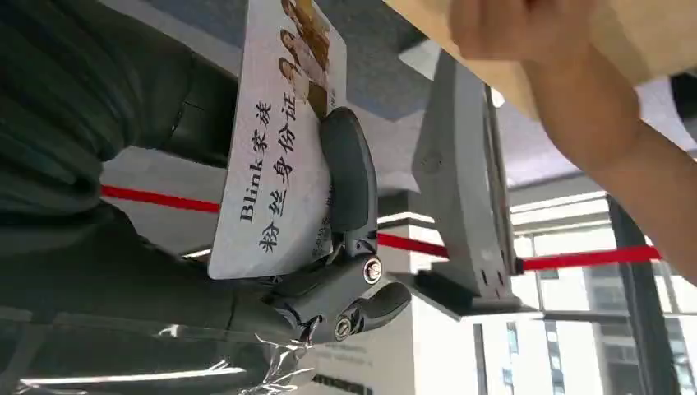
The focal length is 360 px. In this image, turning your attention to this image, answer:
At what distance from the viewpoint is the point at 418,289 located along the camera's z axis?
1135 mm

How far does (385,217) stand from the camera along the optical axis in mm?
3768

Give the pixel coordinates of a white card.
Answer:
[276, 164]
